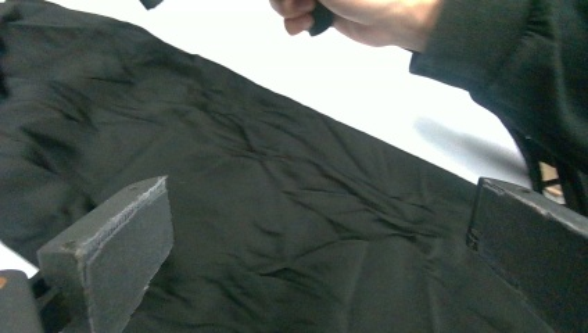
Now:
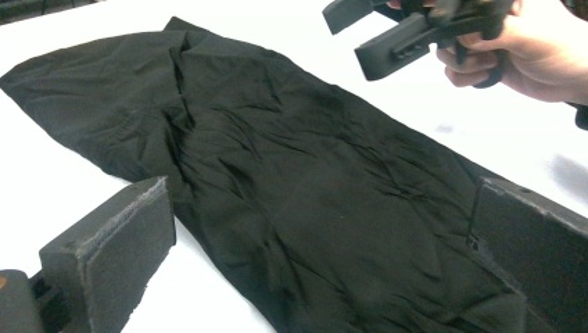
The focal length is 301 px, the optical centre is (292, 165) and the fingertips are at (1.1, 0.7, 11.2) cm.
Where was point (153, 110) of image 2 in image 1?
out of view
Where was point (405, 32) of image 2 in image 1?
out of view
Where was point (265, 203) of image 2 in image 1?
[90, 173]
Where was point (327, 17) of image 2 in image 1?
out of view
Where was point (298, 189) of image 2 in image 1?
[138, 158]
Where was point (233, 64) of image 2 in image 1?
[74, 35]
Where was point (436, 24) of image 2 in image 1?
out of view
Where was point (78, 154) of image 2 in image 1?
out of view
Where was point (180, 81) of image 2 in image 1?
[3, 53]
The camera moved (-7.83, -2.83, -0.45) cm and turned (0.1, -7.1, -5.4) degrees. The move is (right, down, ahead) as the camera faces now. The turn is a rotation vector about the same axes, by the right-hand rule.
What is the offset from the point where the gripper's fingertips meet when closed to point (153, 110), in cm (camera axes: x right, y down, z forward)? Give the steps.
In image 1: out of view, so can't triangulate
Depth ≈ 20.2 cm
Right of the camera = (x - centre x) * depth / focal length = (153 - 292) * 20.2 / 301 = -9.3 cm
Down from the camera = (y - centre y) * depth / focal length = (110 - 165) * 20.2 / 301 = -3.7 cm
From the fingertips = (right, down, depth) - fingertips = (-9.3, -3.7, 20.2) - (1.1, 0.7, 11.2) = (-10.4, -4.4, 9.0) cm
Between the fingers? no
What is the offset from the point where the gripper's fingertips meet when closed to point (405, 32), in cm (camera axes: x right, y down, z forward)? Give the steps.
In image 1: out of view, so can't triangulate
Depth ≈ 16.4 cm
Right of the camera = (x - centre x) * depth / focal length = (405 - 292) * 16.4 / 301 = 6.2 cm
Down from the camera = (y - centre y) * depth / focal length = (32 - 165) * 16.4 / 301 = -7.2 cm
From the fingertips = (right, down, depth) - fingertips = (6.2, -7.2, 16.4) - (1.1, 0.7, 11.2) = (5.1, -7.9, 5.2) cm
Between the fingers? no
